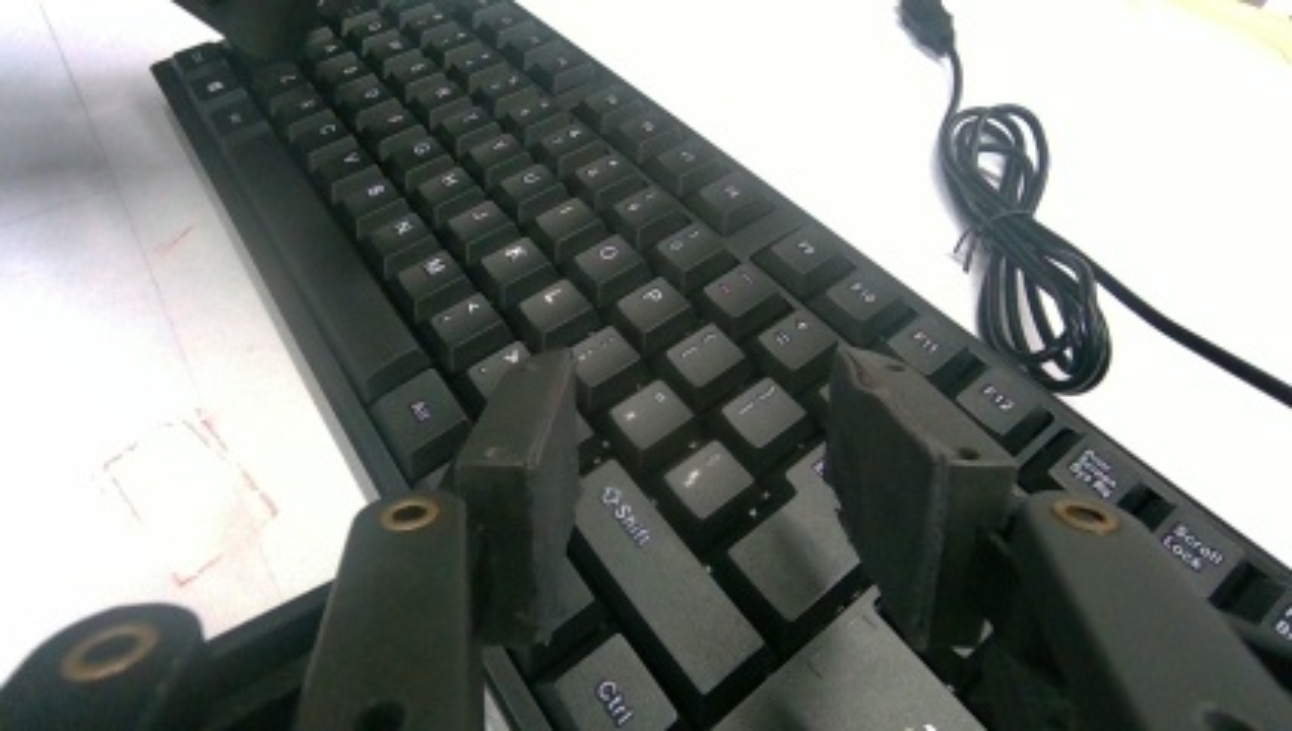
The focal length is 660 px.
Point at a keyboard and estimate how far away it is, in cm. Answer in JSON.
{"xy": [492, 217], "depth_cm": 17.7}
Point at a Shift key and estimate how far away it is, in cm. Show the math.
Pixel: (693, 635)
Edges: (622, 620), (695, 560)
Size in the image = √((695 − 622)² + (620 − 560)²) = 94 px
Physical size ≈ 1.7 cm
Depth = focal length × physical size / size in the image = 660 × 1.7 / 94 = 11.9 cm
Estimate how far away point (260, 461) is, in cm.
15.6
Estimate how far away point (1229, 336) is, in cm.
17.9
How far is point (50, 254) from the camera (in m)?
0.198
